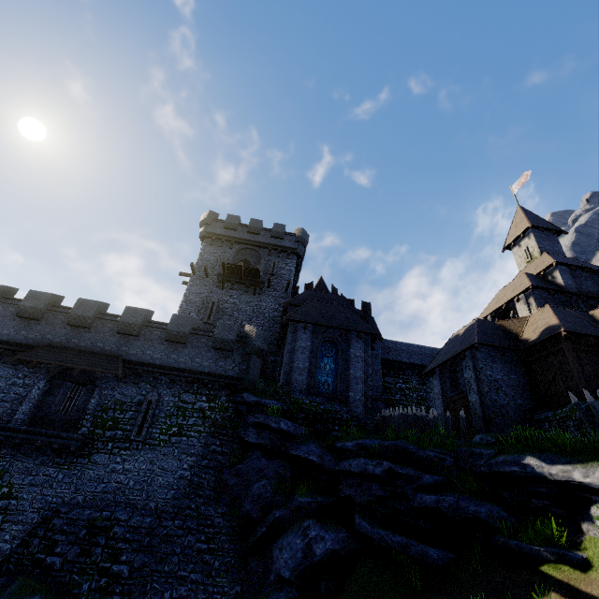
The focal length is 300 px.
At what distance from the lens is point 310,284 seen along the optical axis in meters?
31.2

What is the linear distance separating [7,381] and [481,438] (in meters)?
25.5

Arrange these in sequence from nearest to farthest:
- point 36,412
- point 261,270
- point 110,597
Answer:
point 110,597
point 36,412
point 261,270

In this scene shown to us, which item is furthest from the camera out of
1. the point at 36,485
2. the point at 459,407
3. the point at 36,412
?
the point at 459,407

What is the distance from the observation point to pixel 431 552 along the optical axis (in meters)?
10.9

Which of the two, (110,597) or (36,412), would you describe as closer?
(110,597)

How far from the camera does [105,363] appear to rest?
57.5 feet

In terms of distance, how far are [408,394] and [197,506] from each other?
81.4 feet

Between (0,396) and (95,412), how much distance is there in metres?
5.21

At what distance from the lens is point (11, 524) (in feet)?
46.2

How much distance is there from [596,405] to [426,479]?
7074 mm

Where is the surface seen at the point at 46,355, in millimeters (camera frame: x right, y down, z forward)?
(-14582, 3207, 17250)

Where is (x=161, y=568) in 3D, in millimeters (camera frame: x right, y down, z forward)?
(-6313, 12304, 13695)

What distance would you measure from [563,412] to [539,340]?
13.6 ft

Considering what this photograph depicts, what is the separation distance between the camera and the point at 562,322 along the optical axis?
17484 millimetres

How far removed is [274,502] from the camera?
14859 mm

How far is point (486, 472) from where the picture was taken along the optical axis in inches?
461

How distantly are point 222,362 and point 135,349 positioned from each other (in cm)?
541

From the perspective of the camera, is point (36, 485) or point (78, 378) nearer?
point (36, 485)

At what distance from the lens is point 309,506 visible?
13.8 meters

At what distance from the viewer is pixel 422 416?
17.2 m

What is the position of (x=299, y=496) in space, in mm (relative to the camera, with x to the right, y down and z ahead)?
(22, 9420, 14320)
